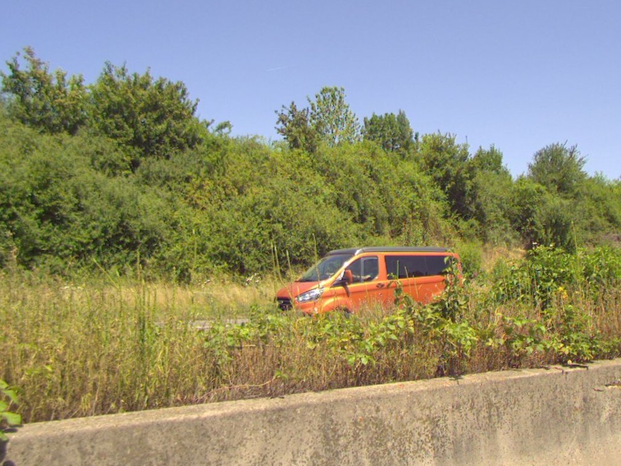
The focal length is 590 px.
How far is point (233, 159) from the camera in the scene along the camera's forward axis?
28.8 meters

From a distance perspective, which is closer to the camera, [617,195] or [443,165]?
[443,165]

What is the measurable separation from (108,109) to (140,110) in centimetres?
150

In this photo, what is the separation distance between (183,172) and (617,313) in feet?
83.9

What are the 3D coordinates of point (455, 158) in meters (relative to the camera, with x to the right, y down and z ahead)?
(8.87, -4.38, 36.09)

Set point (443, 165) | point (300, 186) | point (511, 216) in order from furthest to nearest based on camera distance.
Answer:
point (511, 216), point (443, 165), point (300, 186)

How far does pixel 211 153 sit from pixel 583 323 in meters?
24.1

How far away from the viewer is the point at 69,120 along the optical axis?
2767cm

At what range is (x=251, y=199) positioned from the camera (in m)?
26.9

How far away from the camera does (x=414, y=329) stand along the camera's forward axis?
3414 mm

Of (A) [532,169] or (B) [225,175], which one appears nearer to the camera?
(B) [225,175]

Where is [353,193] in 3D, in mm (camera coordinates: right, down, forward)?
(2293, -1990, 30988)

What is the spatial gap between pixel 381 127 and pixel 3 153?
27910mm

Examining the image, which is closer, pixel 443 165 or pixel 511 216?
pixel 443 165

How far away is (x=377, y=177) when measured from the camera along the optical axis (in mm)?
33123

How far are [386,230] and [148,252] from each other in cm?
1431

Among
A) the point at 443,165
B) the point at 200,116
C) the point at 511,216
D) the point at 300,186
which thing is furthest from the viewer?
the point at 511,216

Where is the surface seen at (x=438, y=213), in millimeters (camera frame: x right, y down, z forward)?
(7628, -1105, 34967)

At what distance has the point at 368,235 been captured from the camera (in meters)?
29.4

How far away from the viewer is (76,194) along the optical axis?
23.1 metres

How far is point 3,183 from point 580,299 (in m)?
21.7

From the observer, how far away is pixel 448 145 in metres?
37.2

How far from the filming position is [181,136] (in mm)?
29655
